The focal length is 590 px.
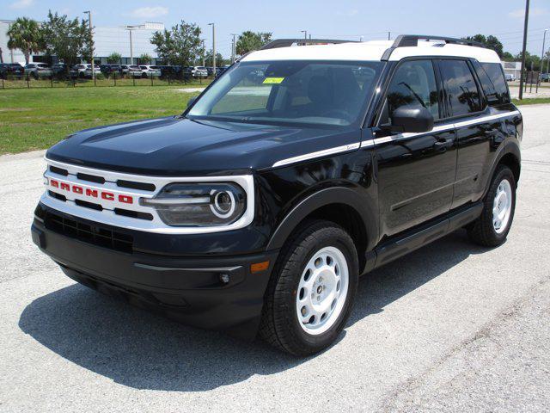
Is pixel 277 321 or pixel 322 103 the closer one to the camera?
pixel 277 321

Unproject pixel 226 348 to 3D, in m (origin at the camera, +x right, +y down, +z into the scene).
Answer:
(-0.31, 0.90, 3.77)

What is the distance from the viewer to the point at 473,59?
540cm

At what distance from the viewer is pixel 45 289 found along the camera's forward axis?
466cm

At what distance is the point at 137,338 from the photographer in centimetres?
385

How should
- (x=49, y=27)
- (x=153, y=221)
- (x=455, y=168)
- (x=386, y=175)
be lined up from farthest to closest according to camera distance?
(x=49, y=27) → (x=455, y=168) → (x=386, y=175) → (x=153, y=221)

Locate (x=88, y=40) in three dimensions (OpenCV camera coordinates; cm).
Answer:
(-1911, -1700, 6025)

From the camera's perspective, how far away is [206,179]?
307 cm

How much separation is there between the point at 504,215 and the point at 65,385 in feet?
15.2

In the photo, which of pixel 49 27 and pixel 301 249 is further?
pixel 49 27

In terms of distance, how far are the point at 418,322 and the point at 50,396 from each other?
8.04 ft

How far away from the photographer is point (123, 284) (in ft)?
10.6

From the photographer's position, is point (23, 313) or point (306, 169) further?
point (23, 313)

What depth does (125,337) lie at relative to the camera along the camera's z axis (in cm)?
386

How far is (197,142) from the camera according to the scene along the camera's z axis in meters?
3.47

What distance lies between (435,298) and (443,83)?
1.76m

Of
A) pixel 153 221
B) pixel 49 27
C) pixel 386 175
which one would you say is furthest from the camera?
pixel 49 27

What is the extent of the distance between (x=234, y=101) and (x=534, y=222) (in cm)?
419

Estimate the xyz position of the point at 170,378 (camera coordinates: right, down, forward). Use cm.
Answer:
(-60, 98, 338)

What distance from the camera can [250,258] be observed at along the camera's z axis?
311 cm

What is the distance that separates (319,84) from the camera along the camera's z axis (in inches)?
172

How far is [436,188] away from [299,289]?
1.75 m

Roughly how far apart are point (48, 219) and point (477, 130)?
3609 millimetres
